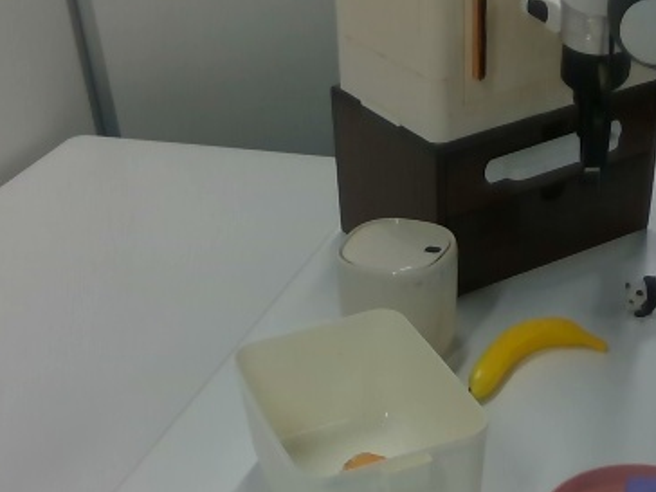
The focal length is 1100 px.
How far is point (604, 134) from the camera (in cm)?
118.7
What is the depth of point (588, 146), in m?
1.200
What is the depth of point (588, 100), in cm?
119.5
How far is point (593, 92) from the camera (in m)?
1.183
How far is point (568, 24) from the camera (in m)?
1.128
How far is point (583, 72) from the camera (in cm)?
116.7
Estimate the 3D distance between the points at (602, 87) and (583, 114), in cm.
4.9
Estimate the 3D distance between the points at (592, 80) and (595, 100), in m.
0.026
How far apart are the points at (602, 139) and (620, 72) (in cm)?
7.1
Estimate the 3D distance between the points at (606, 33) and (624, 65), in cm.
6.2
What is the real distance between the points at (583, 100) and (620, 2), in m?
0.225
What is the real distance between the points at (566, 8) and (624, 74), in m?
0.107
